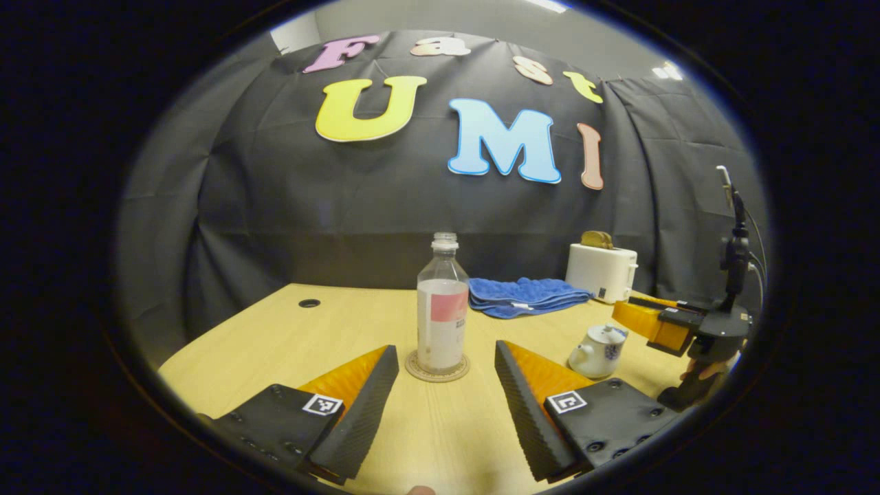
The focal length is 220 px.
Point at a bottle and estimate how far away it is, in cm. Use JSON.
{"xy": [441, 284], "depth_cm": 23.9}
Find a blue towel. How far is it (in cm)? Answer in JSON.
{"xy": [505, 300], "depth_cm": 50.3}
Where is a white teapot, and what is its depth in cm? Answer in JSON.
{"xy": [594, 356], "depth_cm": 21.3}
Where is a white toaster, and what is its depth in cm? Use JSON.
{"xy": [600, 272], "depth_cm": 54.2}
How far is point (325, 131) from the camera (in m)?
0.521
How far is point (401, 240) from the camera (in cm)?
61.7
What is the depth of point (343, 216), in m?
0.583
